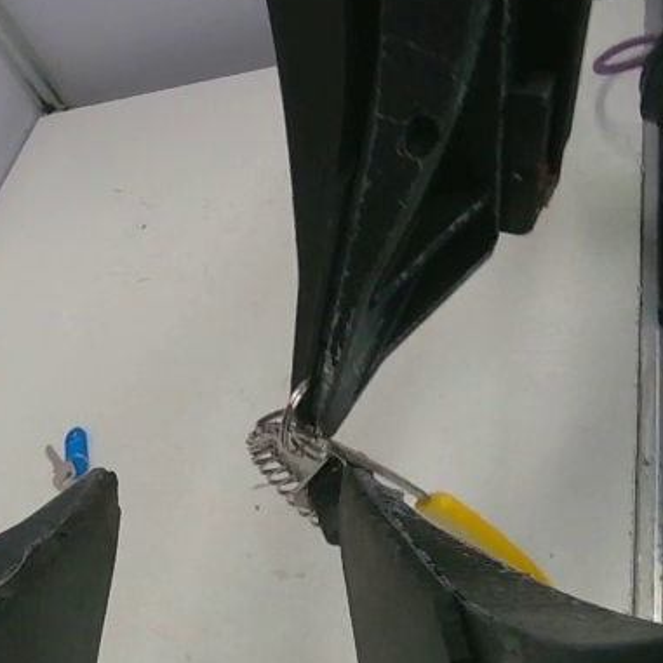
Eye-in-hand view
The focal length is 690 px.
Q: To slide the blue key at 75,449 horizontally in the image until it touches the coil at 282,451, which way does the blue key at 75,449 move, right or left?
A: right
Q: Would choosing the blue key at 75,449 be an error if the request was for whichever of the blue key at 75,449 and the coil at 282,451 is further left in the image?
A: no
